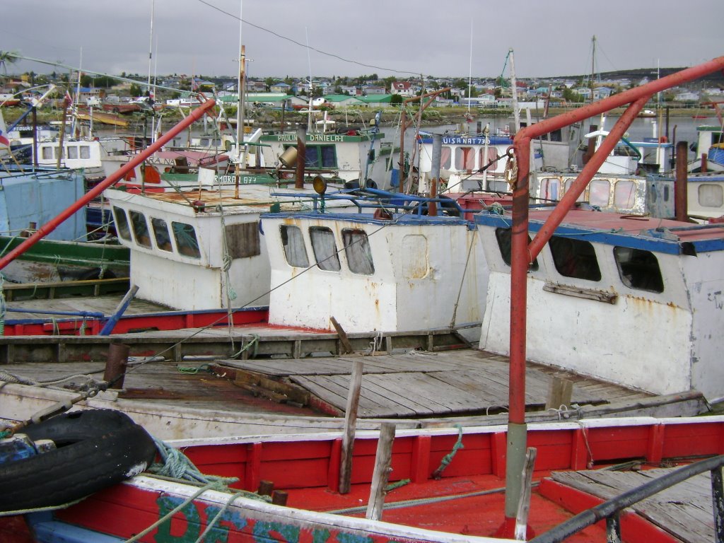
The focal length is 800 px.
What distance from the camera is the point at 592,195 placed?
717 inches

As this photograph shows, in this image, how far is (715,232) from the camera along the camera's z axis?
356 inches

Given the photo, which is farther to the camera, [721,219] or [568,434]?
[721,219]

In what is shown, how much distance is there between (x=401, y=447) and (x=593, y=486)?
60.7 inches

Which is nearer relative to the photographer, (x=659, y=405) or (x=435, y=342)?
(x=659, y=405)

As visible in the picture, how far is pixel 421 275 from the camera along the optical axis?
11539 millimetres

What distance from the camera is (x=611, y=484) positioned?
6270 millimetres

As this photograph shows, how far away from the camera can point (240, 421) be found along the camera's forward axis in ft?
23.8

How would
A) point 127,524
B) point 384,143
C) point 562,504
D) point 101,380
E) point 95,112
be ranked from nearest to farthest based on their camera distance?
point 127,524, point 562,504, point 101,380, point 384,143, point 95,112

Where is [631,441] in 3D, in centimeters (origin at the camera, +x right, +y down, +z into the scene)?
(250, 158, 739)

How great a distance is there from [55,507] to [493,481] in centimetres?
368

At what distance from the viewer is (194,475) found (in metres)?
5.17

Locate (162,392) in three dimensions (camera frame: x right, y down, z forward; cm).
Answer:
(-210, 127, 840)

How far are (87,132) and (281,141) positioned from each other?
23.0 m

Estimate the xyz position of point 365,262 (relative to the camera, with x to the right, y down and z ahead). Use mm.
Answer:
(46, -129, 11594)

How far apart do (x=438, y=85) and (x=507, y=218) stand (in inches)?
2220

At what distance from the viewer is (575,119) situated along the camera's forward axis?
5.04 m

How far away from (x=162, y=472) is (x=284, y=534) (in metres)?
0.99

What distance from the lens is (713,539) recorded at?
5332 millimetres

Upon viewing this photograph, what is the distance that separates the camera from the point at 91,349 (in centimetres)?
977

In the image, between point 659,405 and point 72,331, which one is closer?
point 659,405

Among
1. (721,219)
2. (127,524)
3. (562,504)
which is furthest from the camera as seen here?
(721,219)

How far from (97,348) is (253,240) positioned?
4622 millimetres
